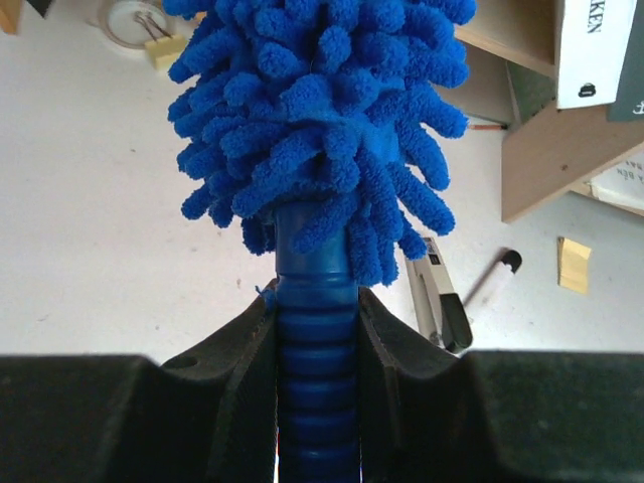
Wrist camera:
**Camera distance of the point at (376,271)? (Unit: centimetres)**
About 10.9 cm.

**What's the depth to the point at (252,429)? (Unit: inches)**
About 2.8 in.

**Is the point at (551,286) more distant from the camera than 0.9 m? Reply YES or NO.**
NO.

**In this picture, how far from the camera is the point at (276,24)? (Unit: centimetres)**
About 9.5 cm.

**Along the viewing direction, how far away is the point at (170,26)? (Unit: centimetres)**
About 54.1 cm.

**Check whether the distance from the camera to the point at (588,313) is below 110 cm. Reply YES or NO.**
YES.

